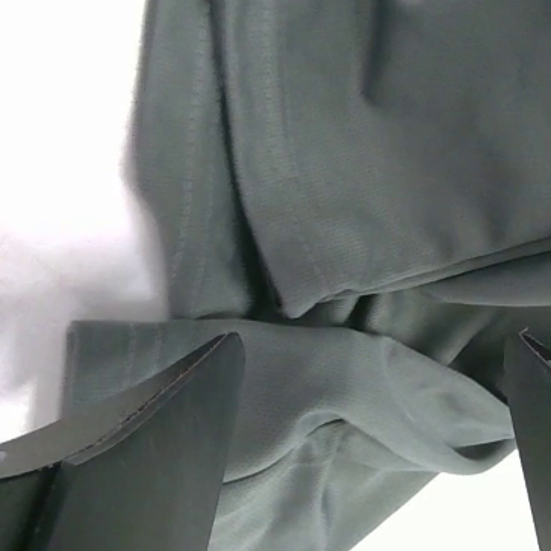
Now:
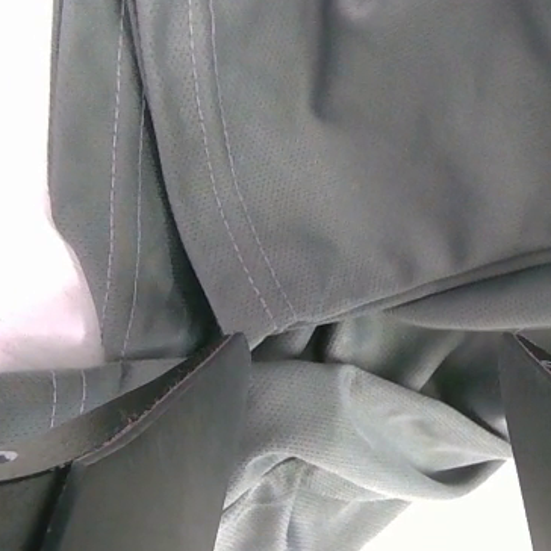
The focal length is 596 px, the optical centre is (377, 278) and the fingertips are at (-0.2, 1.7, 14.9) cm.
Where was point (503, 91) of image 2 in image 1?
[544, 82]
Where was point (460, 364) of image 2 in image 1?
[489, 341]
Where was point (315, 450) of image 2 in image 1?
[356, 413]
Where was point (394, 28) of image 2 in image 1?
[444, 19]
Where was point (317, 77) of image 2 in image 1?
[368, 65]
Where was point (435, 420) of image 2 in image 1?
[462, 394]
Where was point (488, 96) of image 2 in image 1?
[530, 86]
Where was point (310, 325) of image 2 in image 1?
[356, 294]
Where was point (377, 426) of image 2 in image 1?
[409, 396]
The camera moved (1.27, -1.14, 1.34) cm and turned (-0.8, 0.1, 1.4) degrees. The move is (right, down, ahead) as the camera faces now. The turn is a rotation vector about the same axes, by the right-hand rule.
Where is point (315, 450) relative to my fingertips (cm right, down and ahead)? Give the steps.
Match in image 1: (356, 413)
Lens distortion: small
With the camera's turn undone = (356, 413) rotated by (0.8, -0.1, -1.4) degrees = (358, 405)
Parallax in y = 405 − 450 = -45 px
Pixels from centre = 405 − 278 = 127 px
Depth = (focal length × move down − pixels from centre × move ahead) ÷ parallax = (596 × (-1.14) − 127 × 1.34) ÷ (-45) = (-679.44 − 170.18) ÷ (-45) = -849.62 ÷ (-45) = 18.9 cm
Right of the camera = (x − centre x) × depth ÷ focal length = (315 − 377) × 18.9 ÷ 596 = -2.0 cm
Down from the camera = (y − centre y) × depth ÷ focal length = (450 − 278) × 18.9 ÷ 596 = 5.5 cm
Offset = (right, down, depth) − fingertips = (-2.0, 5.5, 18.9) − (-0.2, 1.7, 14.9) = (-1.8, 3.8, 4.0) cm
Between the fingers? no
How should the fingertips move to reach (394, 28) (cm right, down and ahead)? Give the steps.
Match in image 1: (444, 19)
Lens distortion: small
With the camera's turn undone = (444, 19) rotated by (0.8, -0.1, -1.4) degrees = (437, 8)
Parallax in x = 437 − 394 = 43 px
Pixels from centre = 437 − 377 = 60 px
Depth = (focal length × move right − pixels from centre × move ahead) ÷ parallax = (596 × 1.27 − 60 × 1.34) ÷ 43 = (756.92 − 80.4) ÷ 43 = 676.52 ÷ 43 = 15.7 cm
Right of the camera = (x − centre x) × depth ÷ focal length = (394 − 377) × 15.7 ÷ 596 = 0.4 cm
Down from the camera = (y − centre y) × depth ÷ focal length = (28 − 278) × 15.7 ÷ 596 = -6.6 cm
Offset = (right, down, depth) − fingertips = (0.4, -6.6, 15.7) − (-0.2, 1.7, 14.9) = (0.6, -8.3, 0.8) cm
Between the fingers? no
